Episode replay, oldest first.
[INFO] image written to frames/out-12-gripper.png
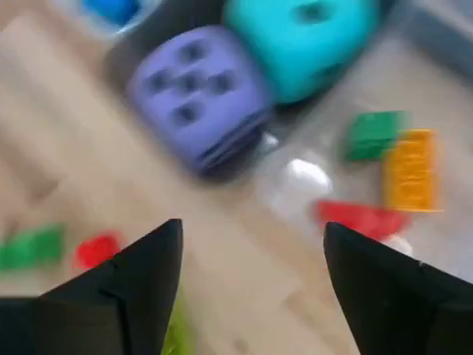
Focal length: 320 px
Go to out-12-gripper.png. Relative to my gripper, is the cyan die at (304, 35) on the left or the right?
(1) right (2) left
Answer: (1)
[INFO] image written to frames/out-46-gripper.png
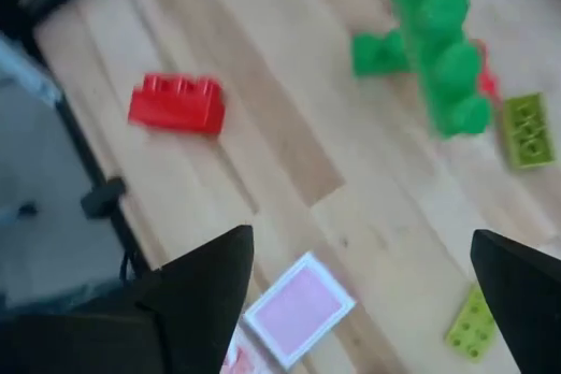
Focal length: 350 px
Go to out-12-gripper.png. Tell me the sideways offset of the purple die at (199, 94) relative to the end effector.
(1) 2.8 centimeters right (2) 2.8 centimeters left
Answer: (2)
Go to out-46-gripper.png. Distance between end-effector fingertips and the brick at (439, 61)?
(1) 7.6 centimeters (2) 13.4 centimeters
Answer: (2)
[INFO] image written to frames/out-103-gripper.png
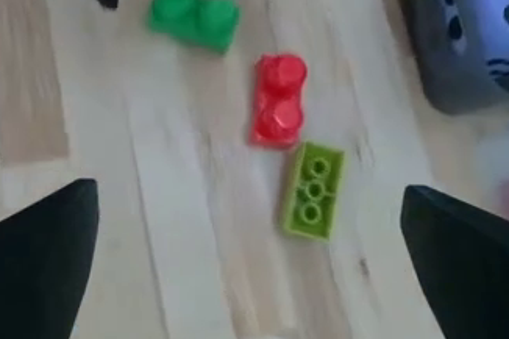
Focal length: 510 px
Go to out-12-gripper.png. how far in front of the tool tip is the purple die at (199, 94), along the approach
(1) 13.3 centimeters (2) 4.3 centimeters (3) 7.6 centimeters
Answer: (1)
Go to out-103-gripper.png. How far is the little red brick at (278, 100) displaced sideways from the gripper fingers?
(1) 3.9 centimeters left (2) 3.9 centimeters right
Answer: (2)
